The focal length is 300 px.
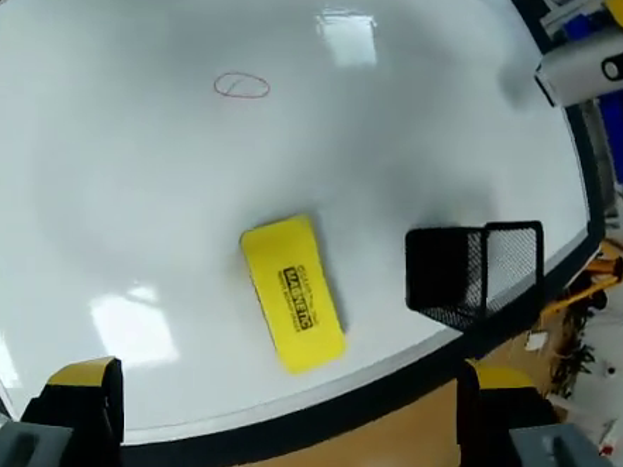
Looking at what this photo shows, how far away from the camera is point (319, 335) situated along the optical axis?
204mm

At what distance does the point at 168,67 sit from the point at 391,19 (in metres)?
0.237

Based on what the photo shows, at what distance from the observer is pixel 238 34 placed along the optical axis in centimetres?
21.7

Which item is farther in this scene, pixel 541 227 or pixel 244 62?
pixel 244 62

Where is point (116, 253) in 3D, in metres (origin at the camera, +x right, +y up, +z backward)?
(-0.149, -0.015, -0.192)

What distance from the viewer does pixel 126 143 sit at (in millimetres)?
194

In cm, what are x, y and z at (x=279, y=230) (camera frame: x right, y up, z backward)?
(-2.1, 0.2, -20.1)

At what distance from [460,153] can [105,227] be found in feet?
1.090

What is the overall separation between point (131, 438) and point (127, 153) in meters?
0.255

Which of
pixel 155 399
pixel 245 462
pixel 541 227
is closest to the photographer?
pixel 541 227

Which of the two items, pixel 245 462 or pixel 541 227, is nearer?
pixel 541 227

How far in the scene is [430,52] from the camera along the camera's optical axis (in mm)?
268

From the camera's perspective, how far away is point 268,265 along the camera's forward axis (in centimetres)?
19.8

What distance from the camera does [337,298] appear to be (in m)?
0.236

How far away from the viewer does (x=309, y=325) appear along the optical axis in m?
0.203

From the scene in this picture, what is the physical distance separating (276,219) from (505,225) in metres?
0.165

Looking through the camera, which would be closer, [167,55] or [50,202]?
[50,202]

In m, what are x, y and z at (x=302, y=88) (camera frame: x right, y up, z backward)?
(-0.006, 0.123, -0.231)

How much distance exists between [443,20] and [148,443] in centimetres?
57.0

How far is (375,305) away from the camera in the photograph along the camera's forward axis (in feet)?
0.804

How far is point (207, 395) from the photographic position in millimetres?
208

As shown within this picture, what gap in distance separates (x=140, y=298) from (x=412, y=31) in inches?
14.77

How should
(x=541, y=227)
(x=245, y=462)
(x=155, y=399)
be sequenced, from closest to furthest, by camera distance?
(x=541, y=227) → (x=155, y=399) → (x=245, y=462)
